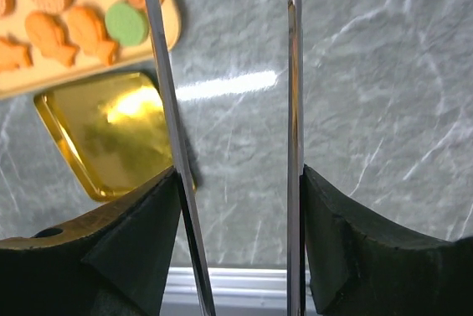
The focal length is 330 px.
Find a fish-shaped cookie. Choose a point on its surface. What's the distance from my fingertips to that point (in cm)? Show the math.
Where the fingertips would meet: pixel (239, 172), depth ≈ 14.9 cm
Fish-shaped cookie: pixel (2, 55), depth ≈ 37.4 cm
Forward = object depth − fingertip depth = 37.4 − 14.9 = 22.5 cm
Right of the fingertips ≈ -28.1 cm
Down from the fingertips ≈ -10.6 cm
Total distance = √(forward² + right² + down²) = √(22.5² + (-28.1)² + (-10.6)²) = 37.5 cm
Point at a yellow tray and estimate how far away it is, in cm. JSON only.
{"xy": [47, 74], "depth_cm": 39.0}
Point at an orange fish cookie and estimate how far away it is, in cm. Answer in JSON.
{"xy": [86, 26], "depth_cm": 32.9}
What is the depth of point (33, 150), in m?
0.47
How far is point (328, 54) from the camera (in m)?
0.31
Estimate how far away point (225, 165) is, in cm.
40.4
